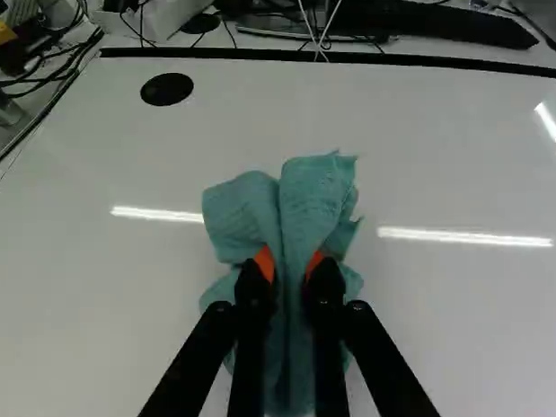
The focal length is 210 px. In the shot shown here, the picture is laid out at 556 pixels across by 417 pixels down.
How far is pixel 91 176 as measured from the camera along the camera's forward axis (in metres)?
0.292

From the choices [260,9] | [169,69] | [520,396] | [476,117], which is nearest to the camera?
[520,396]

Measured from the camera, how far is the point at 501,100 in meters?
0.345

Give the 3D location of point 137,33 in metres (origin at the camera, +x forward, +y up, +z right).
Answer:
(0.399, 0.315, -0.252)

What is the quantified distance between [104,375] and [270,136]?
322mm

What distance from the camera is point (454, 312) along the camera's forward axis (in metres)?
0.199

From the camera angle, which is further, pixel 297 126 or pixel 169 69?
pixel 169 69

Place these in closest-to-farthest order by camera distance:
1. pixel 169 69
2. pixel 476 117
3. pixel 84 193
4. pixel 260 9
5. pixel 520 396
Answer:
pixel 520 396 → pixel 84 193 → pixel 476 117 → pixel 169 69 → pixel 260 9

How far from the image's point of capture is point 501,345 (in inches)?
7.18

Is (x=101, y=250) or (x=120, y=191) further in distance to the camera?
(x=120, y=191)

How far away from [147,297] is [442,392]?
287 millimetres

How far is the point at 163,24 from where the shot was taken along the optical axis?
16.86 inches

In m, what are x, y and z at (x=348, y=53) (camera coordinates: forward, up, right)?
(0.411, 0.298, 0.137)

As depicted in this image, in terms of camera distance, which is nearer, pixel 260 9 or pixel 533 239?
pixel 533 239

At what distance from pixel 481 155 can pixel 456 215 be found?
119 millimetres

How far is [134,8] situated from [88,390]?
609 millimetres

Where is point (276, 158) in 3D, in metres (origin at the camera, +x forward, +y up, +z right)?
(0.302, 0.069, -0.002)

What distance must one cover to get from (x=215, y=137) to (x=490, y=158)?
40.0 cm

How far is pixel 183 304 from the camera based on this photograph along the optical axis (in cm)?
21.3

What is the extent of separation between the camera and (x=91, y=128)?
335 mm

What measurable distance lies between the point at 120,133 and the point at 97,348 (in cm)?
28.2

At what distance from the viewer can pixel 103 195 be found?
0.277m

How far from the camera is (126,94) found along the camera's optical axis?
1.227ft
